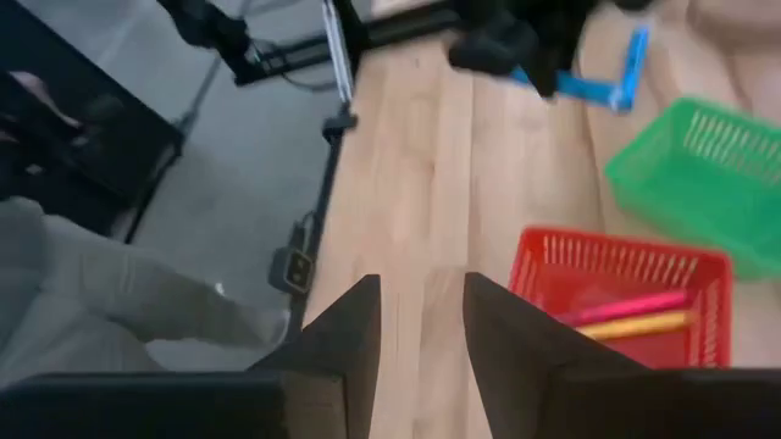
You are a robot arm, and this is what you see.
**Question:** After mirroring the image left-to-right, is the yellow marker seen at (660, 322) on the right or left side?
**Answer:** left

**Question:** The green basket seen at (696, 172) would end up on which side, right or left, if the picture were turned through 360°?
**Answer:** right

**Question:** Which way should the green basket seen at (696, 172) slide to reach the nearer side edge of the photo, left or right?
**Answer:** right

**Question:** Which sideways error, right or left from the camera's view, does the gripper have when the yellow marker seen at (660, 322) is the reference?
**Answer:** left

